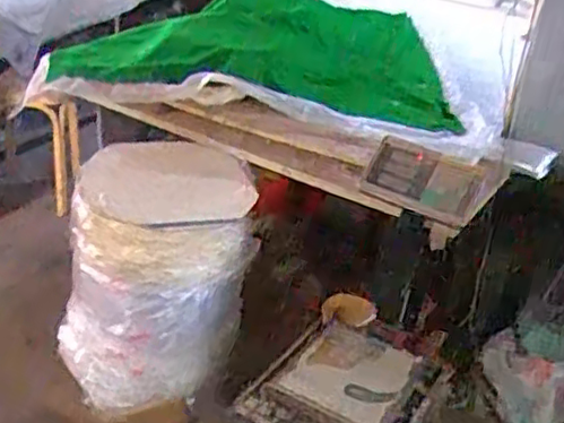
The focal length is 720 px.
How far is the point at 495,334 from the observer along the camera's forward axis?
7.654ft

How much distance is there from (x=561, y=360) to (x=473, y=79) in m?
1.036

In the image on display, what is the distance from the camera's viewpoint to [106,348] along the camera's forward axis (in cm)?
182.6

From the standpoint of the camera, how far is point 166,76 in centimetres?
217.2

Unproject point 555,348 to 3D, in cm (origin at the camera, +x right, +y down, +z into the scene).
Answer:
(82.7, 41.5, 216.8)

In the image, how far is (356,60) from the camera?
2.709 m

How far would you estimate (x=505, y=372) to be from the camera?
87.75 inches

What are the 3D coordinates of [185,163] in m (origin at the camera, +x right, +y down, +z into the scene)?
(-0.266, -0.133, 1.989)

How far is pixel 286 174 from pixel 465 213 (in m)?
0.558

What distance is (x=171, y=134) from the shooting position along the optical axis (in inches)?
85.79

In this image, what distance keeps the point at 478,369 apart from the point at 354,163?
2.746 ft

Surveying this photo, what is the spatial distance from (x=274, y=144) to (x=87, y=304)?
650 millimetres

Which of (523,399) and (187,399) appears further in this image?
(523,399)

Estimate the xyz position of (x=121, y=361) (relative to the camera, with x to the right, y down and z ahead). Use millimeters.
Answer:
(-408, 381, 1814)

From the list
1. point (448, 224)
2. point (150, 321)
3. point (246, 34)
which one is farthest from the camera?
point (246, 34)

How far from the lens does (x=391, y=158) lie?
1.791 meters

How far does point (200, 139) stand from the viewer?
2.079 m

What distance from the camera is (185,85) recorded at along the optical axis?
2.099m

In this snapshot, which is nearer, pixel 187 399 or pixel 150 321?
pixel 150 321

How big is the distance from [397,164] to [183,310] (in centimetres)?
63.6

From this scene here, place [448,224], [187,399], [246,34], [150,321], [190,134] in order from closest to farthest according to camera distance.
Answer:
1. [448,224]
2. [150,321]
3. [187,399]
4. [190,134]
5. [246,34]

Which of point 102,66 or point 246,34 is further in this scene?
point 246,34

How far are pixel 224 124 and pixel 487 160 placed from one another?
2.425ft
